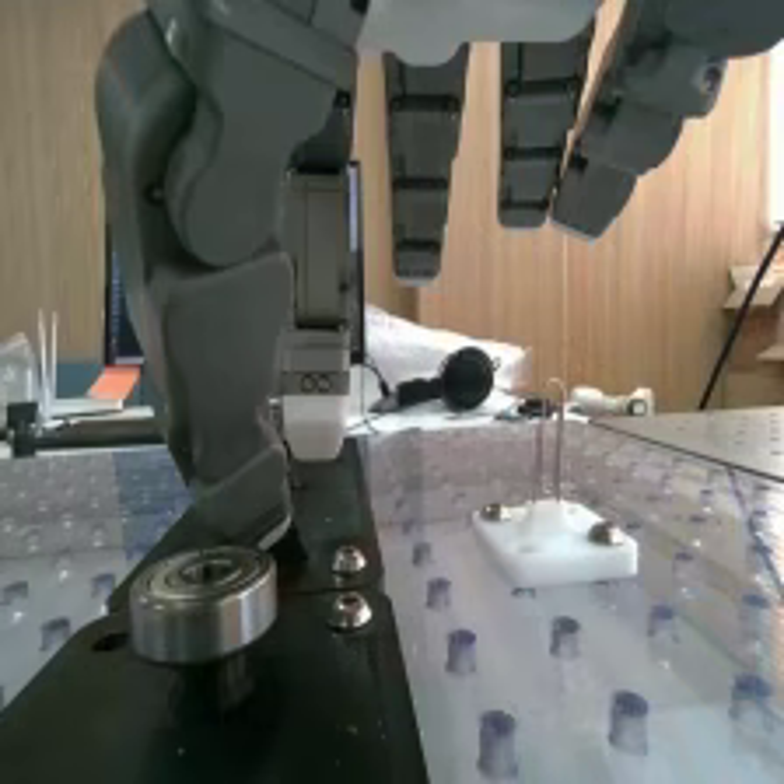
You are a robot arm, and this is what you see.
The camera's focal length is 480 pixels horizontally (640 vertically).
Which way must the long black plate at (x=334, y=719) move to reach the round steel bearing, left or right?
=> Left.
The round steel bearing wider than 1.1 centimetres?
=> Yes.
